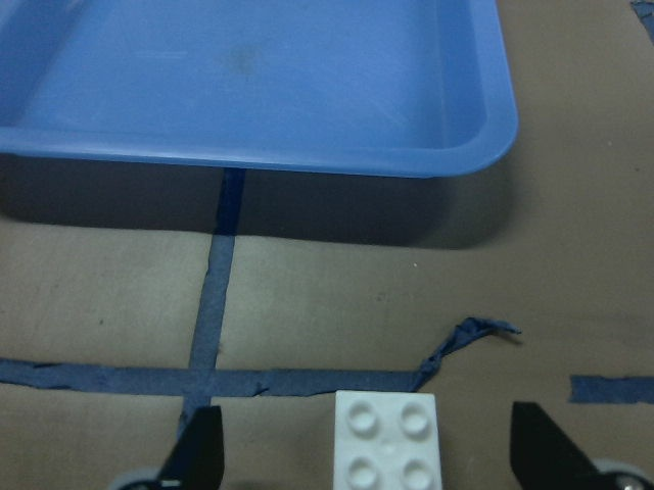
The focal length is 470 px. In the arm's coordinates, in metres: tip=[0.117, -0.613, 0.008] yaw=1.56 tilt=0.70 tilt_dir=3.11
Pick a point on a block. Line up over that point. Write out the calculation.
Block: at (384, 431)
Spot straight below the gripper: (365, 419)
Error right in the image: about 0.005 m
Error up in the image: about -0.007 m
Image right, in the arm's axes = (cos(yaw), sin(yaw)) = (cos(1.56), sin(1.56)) = (0.011, 1.000)
Image up, in the arm's axes = (-sin(yaw), cos(yaw)) = (-1.000, 0.011)
Move = error right * image right + error up * image up = 0.005 * (0.011, 1.000) + (-0.007) * (-1.000, 0.011) = (0.007, 0.005) m
Goal = tip + move = (0.117, -0.613) + (0.007, 0.005) = (0.124, -0.608) m
Length of the move = sqrt(0.007^2 + 0.005^2) = 0.009 m
Lined up to begin with (within 0.02 m)? 0.009 < 0.02, so yes
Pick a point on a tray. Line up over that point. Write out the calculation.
Tray: at (369, 87)
Spot straight below the gripper: (365, 419)
Error right in the image: about 0.012 m
Error up in the image: about 0.175 m
Image right, in the arm's axes = (cos(yaw), sin(yaw)) = (cos(1.56), sin(1.56)) = (0.011, 1.000)
Image up, in the arm's axes = (-sin(yaw), cos(yaw)) = (-1.000, 0.011)
Move = error right * image right + error up * image up = 0.012 * (0.011, 1.000) + 0.175 * (-1.000, 0.011) = (-0.175, 0.014) m
Goal = tip + move = (0.117, -0.613) + (-0.175, 0.014) = (-0.058, -0.599) m
Length of the move = sqrt((-0.175)^2 + 0.014^2) = 0.176 m
Lined up to begin with (within 0.02 m)? 0.176 >= 0.02, so no
